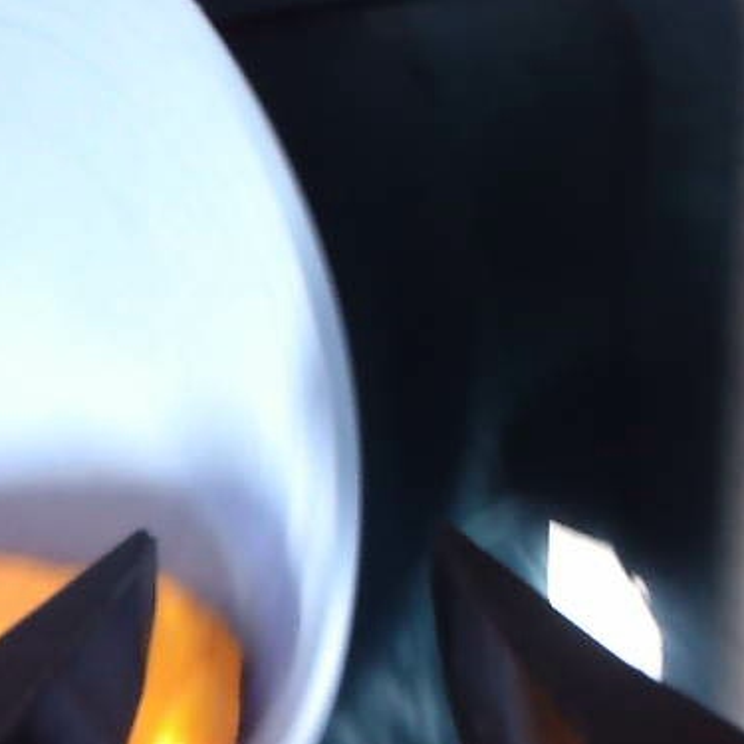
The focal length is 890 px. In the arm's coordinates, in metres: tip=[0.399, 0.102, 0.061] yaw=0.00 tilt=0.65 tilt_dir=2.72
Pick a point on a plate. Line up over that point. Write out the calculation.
Plate: at (324, 465)
Where the gripper would land: (398, 504)
Offset right in the picture ≈ -0.008 m
Offset up in the picture ≈ 0.008 m
Picture right, in the arm's axes = (cos(yaw), sin(yaw)) = (cos(0.00), sin(0.00)) = (1.000, 0.000)
Picture up, in the arm's axes = (-sin(yaw), cos(yaw)) = (0.000, 1.000)
Move = offset right · picture right + offset up · picture up = -0.008 · (1.000, 0.000) + 0.008 · (0.000, 1.000) = (-0.008, 0.008) m
Target = tip + move = (0.399, 0.102) + (-0.008, 0.008) = (0.391, 0.110) m
Length of the move = √((-0.008)² + 0.008²) = 0.011 m
Lined up already (within 0.02 m)? 0.011 < 0.02, so yes
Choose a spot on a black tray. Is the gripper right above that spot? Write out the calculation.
Black tray: at (534, 225)
Where the gripper would land: (398, 504)
Offset right in the picture ≈ 0.021 m
Offset up in the picture ≈ 0.046 m
Picture right, in the arm's axes = (cos(yaw), sin(yaw)) = (cos(0.00), sin(0.00)) = (1.000, 0.000)
Picture up, in the arm's axes = (-sin(yaw), cos(yaw)) = (0.000, 1.000)
Move = offset right · picture right + offset up · picture up = 0.021 · (1.000, 0.000) + 0.046 · (0.000, 1.000) = (0.021, 0.046) m
Target = tip + move = (0.399, 0.102) + (0.021, 0.046) = (0.420, 0.148) m
Length of the move = √(0.021² + 0.046²) = 0.051 m
Lined up (within 0.02 m)? 0.051 ≥ 0.02, so no
